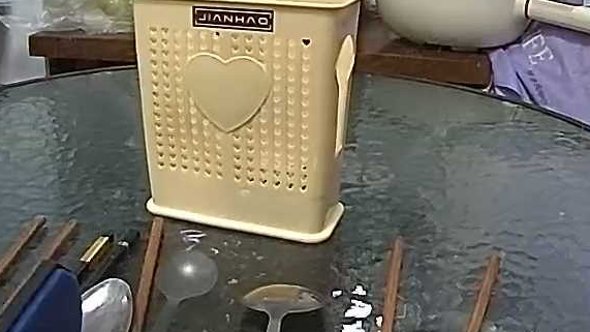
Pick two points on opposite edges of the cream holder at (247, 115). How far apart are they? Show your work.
Actual size ≈ 13.9 cm
Edge pixels: (141, 104), (347, 118)
Size in pixels = √((347 − 141)² + (118 − 104)²) = 206 px
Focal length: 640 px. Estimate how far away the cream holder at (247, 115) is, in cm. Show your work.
Depth = focal length × actual size / size in pixels = 640 × 13.9 / 206 = 43.2 cm
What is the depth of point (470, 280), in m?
0.372
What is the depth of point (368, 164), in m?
0.553
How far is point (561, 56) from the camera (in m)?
0.959
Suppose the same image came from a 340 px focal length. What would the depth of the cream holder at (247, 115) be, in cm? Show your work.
Depth = focal length × actual size / size in pixels = 340 × 13.9 / 206 = 22.9 cm
